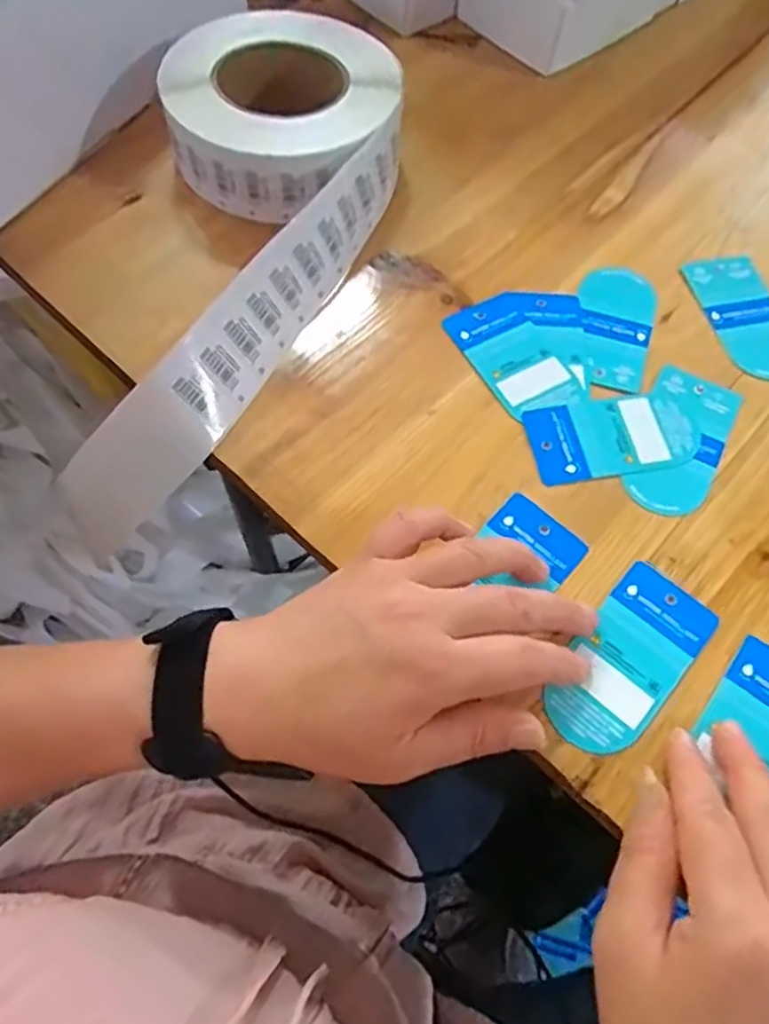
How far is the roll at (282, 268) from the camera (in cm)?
41.3
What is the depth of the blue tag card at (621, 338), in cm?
41.4
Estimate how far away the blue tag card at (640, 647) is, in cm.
32.1
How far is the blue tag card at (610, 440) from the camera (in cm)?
37.6
